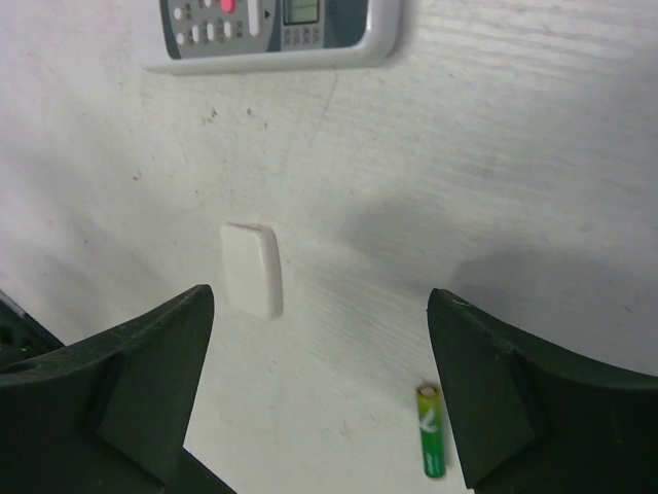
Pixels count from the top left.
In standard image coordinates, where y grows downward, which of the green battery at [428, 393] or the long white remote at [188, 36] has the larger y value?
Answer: the green battery
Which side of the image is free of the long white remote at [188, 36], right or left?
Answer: right
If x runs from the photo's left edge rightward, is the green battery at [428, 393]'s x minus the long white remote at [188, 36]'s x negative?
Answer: no
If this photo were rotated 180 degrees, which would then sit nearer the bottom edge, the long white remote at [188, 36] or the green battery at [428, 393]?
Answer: the long white remote
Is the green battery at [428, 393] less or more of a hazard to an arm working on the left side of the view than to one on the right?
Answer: less
